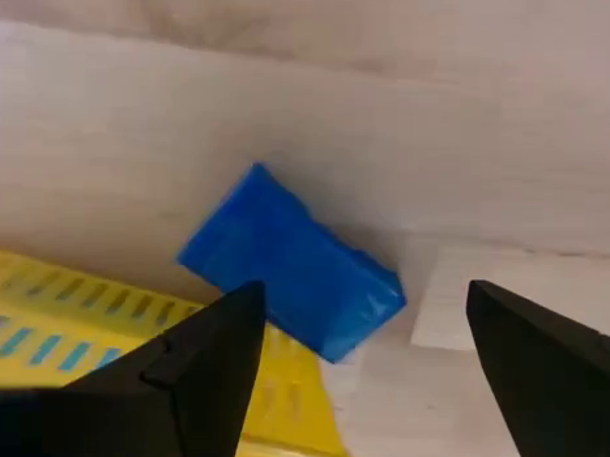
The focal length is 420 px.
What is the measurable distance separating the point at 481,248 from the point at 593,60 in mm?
62

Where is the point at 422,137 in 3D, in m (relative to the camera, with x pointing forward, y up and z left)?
(0.121, 0.026, -0.034)

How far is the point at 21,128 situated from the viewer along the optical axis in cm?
12.7

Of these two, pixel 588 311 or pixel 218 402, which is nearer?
pixel 218 402

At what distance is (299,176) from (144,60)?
53 millimetres

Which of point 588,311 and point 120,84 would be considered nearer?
point 120,84

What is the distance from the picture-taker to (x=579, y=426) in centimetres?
6.4

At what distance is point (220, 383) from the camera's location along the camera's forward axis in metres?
0.077

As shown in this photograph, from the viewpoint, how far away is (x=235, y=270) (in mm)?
119

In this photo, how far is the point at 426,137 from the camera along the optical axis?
0.121 m

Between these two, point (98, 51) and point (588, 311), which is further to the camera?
point (588, 311)

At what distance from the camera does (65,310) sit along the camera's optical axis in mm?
127

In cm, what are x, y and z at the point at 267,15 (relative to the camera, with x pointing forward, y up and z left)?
(10.9, 5.5, 1.0)

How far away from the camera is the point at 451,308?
14.9cm

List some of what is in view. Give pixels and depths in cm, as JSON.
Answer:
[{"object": "blue block", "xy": [297, 273], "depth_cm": 11.9}]

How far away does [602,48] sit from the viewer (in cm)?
10.7

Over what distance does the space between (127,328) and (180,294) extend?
26 millimetres

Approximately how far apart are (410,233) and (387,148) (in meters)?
0.030
